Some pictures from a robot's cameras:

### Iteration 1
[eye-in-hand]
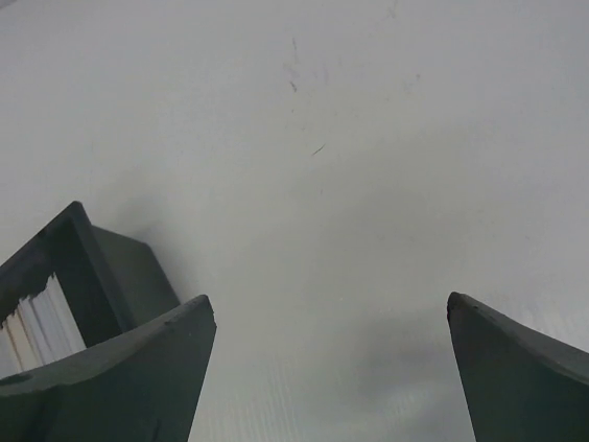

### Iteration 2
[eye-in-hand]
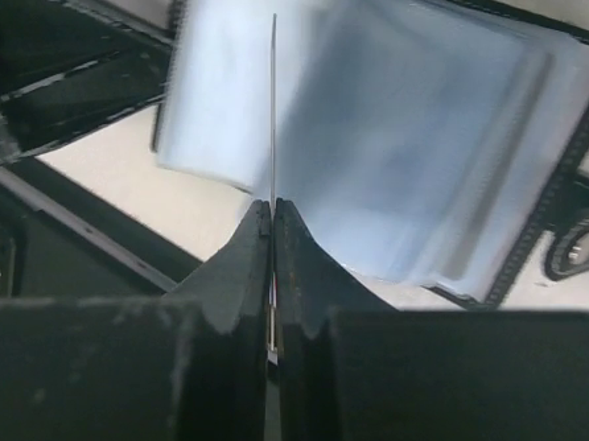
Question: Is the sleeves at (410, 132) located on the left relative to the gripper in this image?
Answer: nope


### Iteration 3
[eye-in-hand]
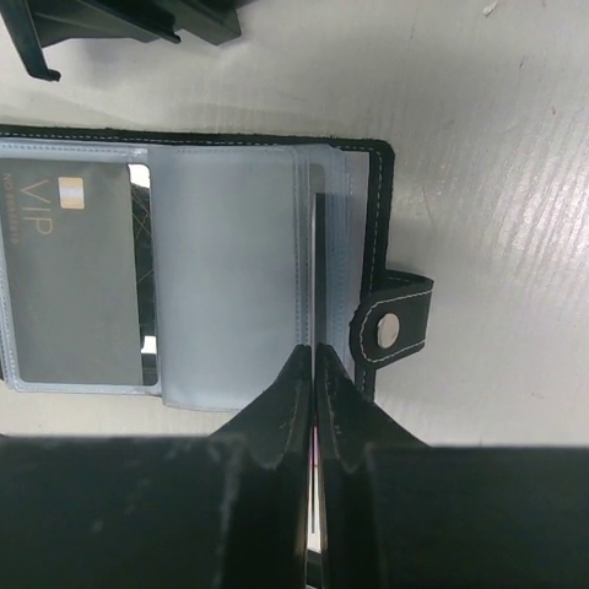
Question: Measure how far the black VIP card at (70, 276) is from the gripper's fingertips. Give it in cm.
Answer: 9.8

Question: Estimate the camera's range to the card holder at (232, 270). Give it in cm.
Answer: 16.1

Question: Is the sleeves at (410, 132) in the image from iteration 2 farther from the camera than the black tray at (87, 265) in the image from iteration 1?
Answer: nope

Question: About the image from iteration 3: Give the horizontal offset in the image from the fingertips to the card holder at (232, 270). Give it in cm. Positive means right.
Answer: -2.8

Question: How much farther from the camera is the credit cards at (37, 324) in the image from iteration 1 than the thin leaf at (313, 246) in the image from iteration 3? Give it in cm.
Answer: 14.4

